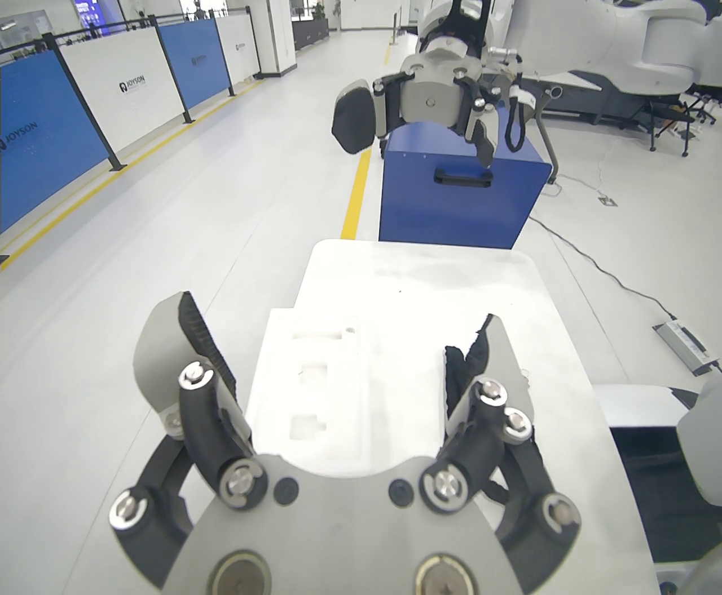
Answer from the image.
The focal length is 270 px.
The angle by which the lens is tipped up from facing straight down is 43 degrees.
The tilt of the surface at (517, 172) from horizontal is 88 degrees.
